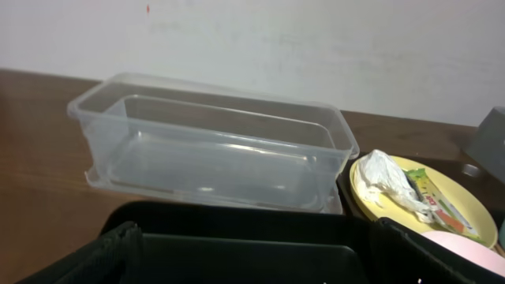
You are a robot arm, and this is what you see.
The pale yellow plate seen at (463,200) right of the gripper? yes
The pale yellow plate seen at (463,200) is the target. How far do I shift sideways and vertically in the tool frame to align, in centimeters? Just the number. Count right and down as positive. (30.2, 16.4)
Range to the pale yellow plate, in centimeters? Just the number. 36.6
